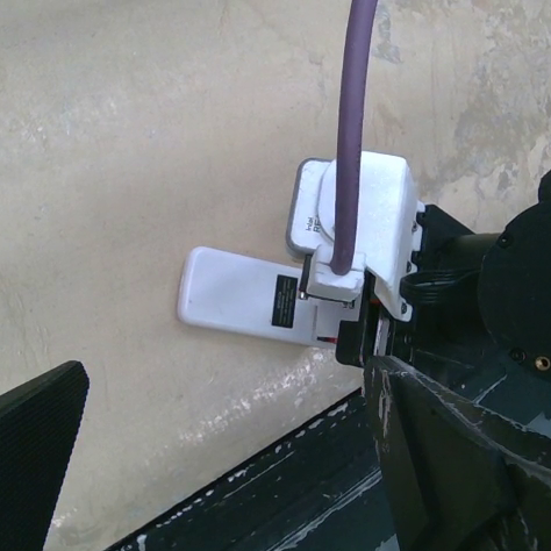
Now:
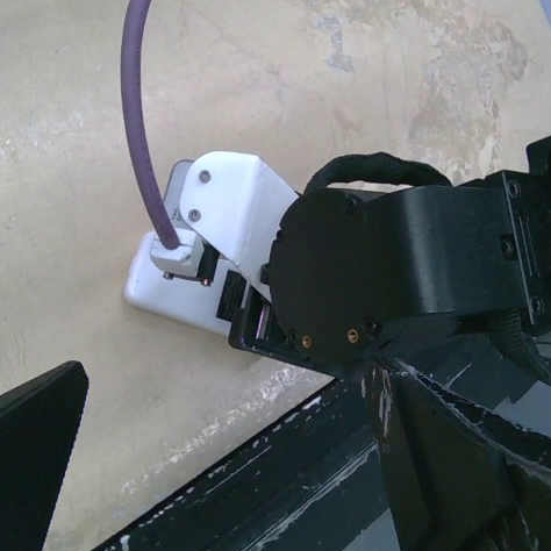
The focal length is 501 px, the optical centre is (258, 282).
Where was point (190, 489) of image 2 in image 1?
[209, 492]
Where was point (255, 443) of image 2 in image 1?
[277, 448]
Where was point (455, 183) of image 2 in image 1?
[503, 185]
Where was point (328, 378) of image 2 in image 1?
[355, 385]
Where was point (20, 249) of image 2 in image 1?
[48, 240]
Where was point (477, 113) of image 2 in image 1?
[529, 111]
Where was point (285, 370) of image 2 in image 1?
[312, 375]
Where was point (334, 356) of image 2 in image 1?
moved
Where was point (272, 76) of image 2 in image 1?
[314, 66]
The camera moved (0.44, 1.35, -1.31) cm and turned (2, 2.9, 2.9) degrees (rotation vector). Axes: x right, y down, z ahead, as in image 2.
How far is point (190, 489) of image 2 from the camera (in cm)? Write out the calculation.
In image 1: (209, 492)
Lens distortion: small
Corrected for the turn = (209, 492) rotated by (-2, -2.9, -2.9) degrees = (194, 517)
Parallax in y = 517 − 489 = 28 px
Pixels from centre = 517 − 282 = 235 px
Depth = (focal length × move down − pixels from centre × move ahead) ÷ parallax = (501 × 1.35 − 235 × (-1.31)) ÷ 28 = (676.35 − (-307.85)) ÷ 28 = 984.2 ÷ 28 = 35.1 cm
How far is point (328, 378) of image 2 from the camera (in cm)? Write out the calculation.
In image 1: (355, 385)
Lens distortion: small
Corrected for the turn = (355, 385) rotated by (-2, -2.9, -2.9) degrees = (335, 398)
Parallax in y = 398 − 378 = 20 px
Pixels from centre = 398 − 282 = 116 px
Depth = (focal length × move down − pixels from centre × move ahead) ÷ parallax = (501 × 1.35 − 116 × (-1.31)) ÷ 20 = (676.35 − (-151.96)) ÷ 20 = 828.31 ÷ 20 = 41.4 cm
